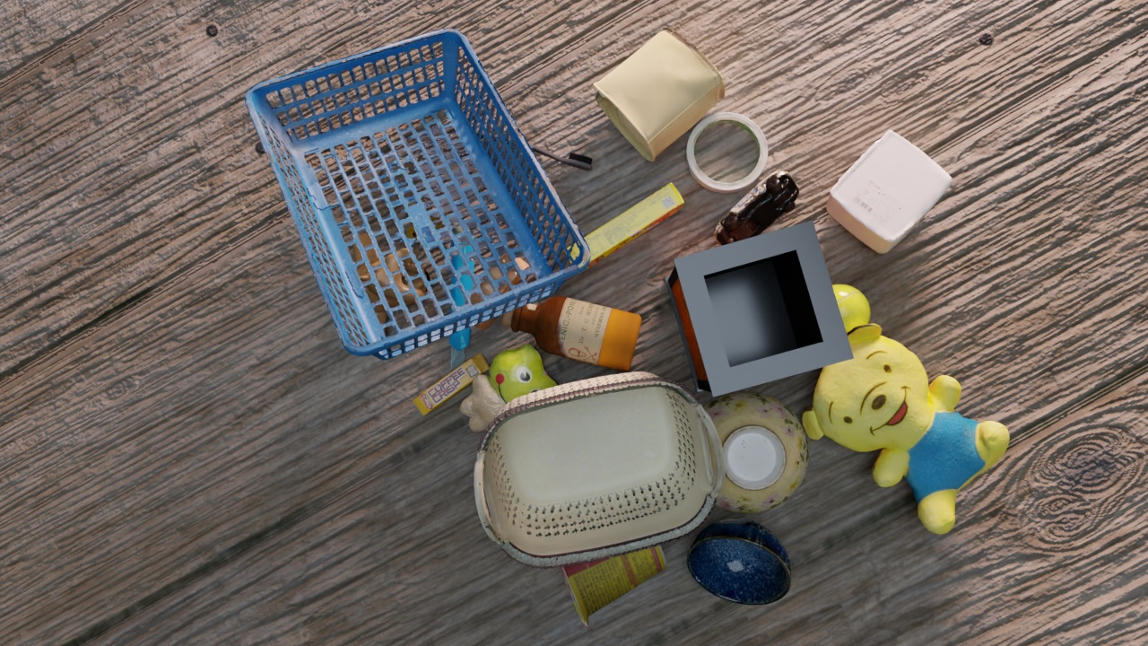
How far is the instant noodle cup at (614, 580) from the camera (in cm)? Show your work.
Edge pixels: (571, 595), (665, 565)
True size ≈ 11.1 cm
Apparent size = √((665 − 571)² + (595 − 565)²) = 99 px
Focal length ≈ 820 px
Distance = focal length × true size / apparent size = 820 × 11.1 / 99 = 91.9 cm
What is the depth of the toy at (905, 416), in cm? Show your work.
Edge pixels: (825, 366), (971, 480)
True size ≈ 20.6 cm
Apparent size = √((971 − 825)² + (480 − 366)²) = 185 px
Distance = focal length × true size / apparent size = 820 × 20.6 / 185 = 91.3 cm
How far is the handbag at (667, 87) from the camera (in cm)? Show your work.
Edge pixels: (617, 128), (702, 54)
True size ≈ 13.1 cm
Apparent size = √((702 − 617)² + (128 − 54)²) = 113 px
Distance = focal length × true size / apparent size = 820 × 13.1 / 113 = 95.1 cm
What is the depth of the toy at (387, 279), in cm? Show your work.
Edge pixels: (364, 230), (403, 329)
True size ≈ 12.3 cm
Apparent size = √((403 − 364)² + (329 − 230)²) = 106 px
Distance = focal length × true size / apparent size = 820 × 12.3 / 106 = 95.2 cm
